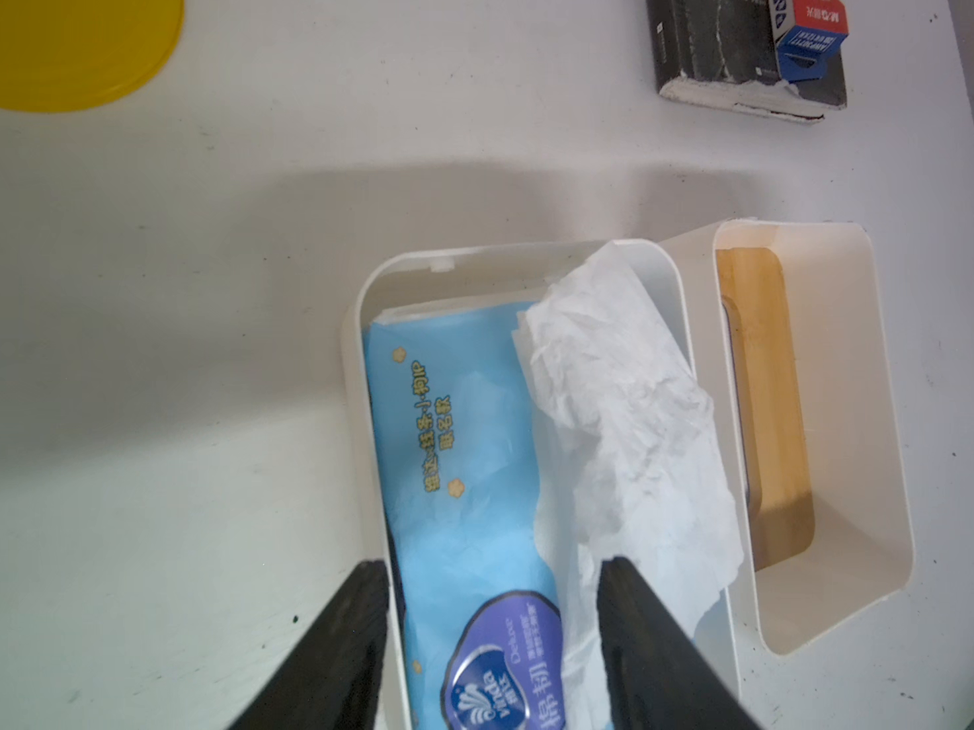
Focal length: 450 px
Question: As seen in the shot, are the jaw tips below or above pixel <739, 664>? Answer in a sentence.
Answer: In the shot, the jaw tips are above pixel <739, 664>.

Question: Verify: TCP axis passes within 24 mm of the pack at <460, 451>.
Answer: Yes

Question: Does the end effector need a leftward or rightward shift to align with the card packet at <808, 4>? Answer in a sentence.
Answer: Relative to the end effector, the card packet at <808, 4> falls on the right.

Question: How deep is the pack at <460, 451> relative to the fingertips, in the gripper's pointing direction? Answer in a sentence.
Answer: The fingertips would draw even with the pack at <460, 451> after a forward move of 3.9 cm.

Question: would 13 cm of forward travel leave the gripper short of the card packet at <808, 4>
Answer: Yes

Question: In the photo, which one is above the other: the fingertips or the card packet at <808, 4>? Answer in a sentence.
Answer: The card packet at <808, 4> appears above the fingertips in the photo.

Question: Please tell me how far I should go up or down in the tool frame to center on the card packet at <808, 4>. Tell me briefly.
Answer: The gripper should go 12.9 cm up.

